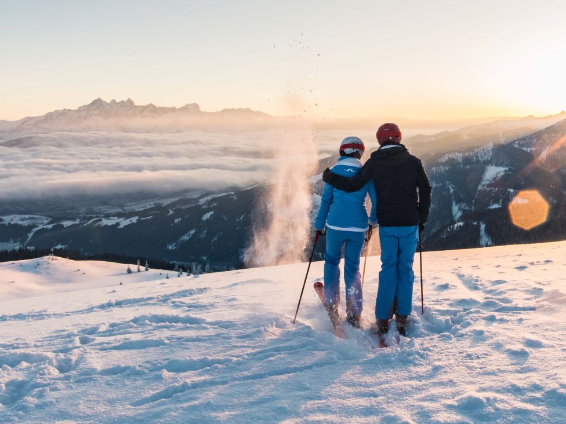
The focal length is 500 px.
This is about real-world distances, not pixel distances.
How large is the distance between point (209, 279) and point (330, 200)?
8.76 m

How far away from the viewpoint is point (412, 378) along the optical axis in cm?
598

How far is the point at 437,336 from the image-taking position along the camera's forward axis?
7486 millimetres

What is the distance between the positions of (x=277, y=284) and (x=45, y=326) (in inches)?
200

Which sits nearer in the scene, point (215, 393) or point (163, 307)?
point (215, 393)

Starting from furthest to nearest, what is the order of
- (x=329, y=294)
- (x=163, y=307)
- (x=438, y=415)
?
(x=163, y=307), (x=329, y=294), (x=438, y=415)

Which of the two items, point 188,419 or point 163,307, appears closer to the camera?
point 188,419

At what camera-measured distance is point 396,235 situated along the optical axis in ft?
25.5

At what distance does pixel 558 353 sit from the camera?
20.0 ft

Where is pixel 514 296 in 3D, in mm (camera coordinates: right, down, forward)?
(4542, 1668, 9236)

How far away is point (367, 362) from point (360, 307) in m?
1.90

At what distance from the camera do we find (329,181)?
8.24 metres

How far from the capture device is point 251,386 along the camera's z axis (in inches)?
241

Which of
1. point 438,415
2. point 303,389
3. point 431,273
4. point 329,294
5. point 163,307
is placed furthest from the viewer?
point 431,273

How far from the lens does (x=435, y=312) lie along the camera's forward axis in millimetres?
8696

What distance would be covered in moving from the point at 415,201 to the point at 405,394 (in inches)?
128

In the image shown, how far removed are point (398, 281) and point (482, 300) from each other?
2.48 meters

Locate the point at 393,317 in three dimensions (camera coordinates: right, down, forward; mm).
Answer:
(1887, 1728, 8189)

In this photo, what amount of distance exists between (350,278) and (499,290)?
379cm

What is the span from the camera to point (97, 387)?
6.52 m

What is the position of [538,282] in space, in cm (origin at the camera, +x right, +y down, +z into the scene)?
(564, 159, 1031)

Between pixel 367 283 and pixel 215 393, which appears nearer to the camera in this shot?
pixel 215 393

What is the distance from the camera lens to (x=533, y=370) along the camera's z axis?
5.70 metres
